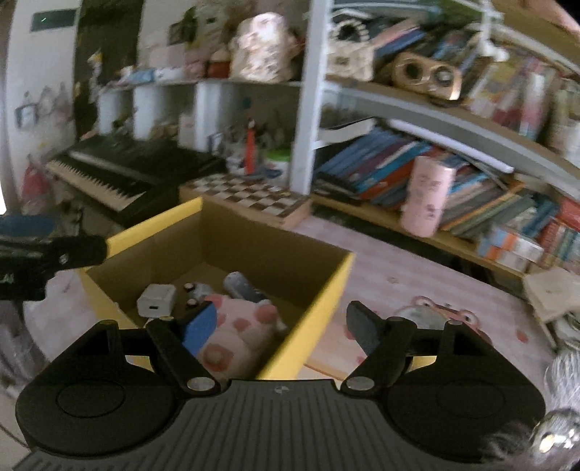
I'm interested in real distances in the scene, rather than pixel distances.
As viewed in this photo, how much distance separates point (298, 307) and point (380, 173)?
15.93 inches

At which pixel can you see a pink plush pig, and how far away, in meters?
(239, 326), 0.256 meters

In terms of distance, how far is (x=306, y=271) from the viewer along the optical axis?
33.5 cm

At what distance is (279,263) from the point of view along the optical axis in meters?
0.35

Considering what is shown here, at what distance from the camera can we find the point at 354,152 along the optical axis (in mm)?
619

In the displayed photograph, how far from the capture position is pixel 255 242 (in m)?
0.36

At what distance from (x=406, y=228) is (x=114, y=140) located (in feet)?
3.87

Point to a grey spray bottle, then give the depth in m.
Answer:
[241, 286], 0.356 m

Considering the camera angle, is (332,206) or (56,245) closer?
(56,245)

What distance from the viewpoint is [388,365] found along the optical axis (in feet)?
0.21

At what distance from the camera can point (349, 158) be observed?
0.63 metres

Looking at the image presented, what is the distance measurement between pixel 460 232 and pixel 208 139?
818 millimetres

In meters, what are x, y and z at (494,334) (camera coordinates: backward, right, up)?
(-0.342, 0.376, -0.164)

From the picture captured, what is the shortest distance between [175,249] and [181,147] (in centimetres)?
60.1

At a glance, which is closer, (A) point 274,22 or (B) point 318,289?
(B) point 318,289

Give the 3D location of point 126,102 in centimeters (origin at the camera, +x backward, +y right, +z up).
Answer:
(-114.1, -81.7, 73.9)

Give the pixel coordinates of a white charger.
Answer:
[158,299]

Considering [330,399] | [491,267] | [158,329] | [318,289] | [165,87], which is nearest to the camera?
[330,399]

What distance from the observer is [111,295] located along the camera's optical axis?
286 millimetres

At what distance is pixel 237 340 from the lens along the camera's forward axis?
244 millimetres
